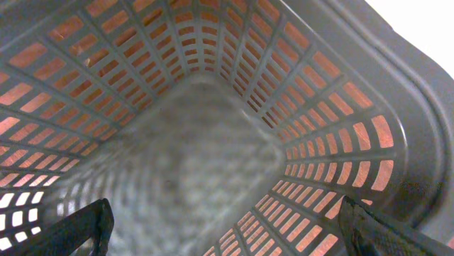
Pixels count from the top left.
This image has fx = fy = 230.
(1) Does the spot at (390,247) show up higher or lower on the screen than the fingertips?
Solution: lower
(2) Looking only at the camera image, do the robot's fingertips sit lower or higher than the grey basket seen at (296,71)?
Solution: lower
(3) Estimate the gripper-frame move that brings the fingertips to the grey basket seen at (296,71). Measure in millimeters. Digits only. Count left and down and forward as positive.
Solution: [-67, -24, 153]
